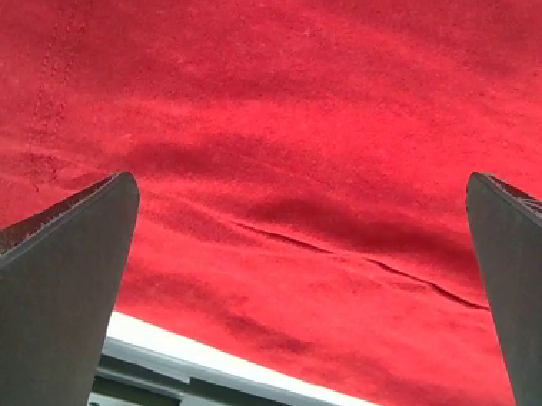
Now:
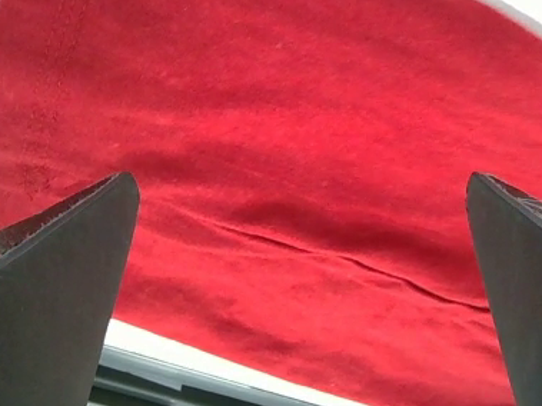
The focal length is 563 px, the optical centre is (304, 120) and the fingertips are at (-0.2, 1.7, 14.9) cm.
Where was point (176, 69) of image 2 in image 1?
[194, 56]
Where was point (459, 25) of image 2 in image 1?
[508, 14]
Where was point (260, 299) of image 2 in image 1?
[276, 297]
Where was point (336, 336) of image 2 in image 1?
[353, 336]
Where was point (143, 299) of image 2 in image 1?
[153, 294]
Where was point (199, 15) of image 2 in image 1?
out of view
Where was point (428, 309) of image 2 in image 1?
[452, 313]
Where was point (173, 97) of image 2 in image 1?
[190, 86]
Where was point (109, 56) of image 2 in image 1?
[121, 40]
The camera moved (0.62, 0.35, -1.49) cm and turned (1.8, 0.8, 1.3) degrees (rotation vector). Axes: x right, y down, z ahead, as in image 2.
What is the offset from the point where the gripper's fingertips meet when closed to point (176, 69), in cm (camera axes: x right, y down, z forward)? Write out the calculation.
Same point in image 1: (194, 56)
Lens distortion: small
Without the rotation = (194, 56) rotated by (-1.8, -0.8, -1.3) degrees = (185, 76)
Parallax in x = 185 − 176 = 9 px, too small to triangulate
Depth ≈ 18.7 cm
Right of the camera = (x − centre x) × depth ÷ focal length = (176 − 304) × 18.7 ÷ 563 = -4.3 cm
Down from the camera = (y − centre y) × depth ÷ focal length = (69 − 120) × 18.7 ÷ 563 = -1.7 cm
Offset = (right, down, depth) − fingertips = (-4.3, -1.7, 18.7) − (-0.2, 1.7, 14.9) = (-4.1, -3.4, 3.8) cm
If I closed now, would that point be between the fingertips? no
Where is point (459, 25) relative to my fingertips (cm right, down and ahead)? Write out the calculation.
Same point in image 1: (508, 14)
Lens distortion: small
Without the rotation = (508, 14) rotated by (-1.8, -0.8, -1.3) degrees = (496, 28)
Parallax in x = 496 − 459 = 37 px
Pixels from centre = 496 − 304 = 192 px
Depth = (focal length × move right − pixels from centre × move ahead) ÷ parallax = (563 × 0.62 − 192 × (-1.49)) ÷ 37 = (349.06 − (-286.08)) ÷ 37 = 635.14 ÷ 37 = 17.2 cm
Right of the camera = (x − centre x) × depth ÷ focal length = (459 − 304) × 17.2 ÷ 563 = 4.7 cm
Down from the camera = (y − centre y) × depth ÷ focal length = (25 − 120) × 17.2 ÷ 563 = -2.9 cm
Offset = (right, down, depth) − fingertips = (4.7, -2.9, 17.2) − (-0.2, 1.7, 14.9) = (4.9, -4.6, 2.3) cm
If I closed now, would that point be between the fingertips? no
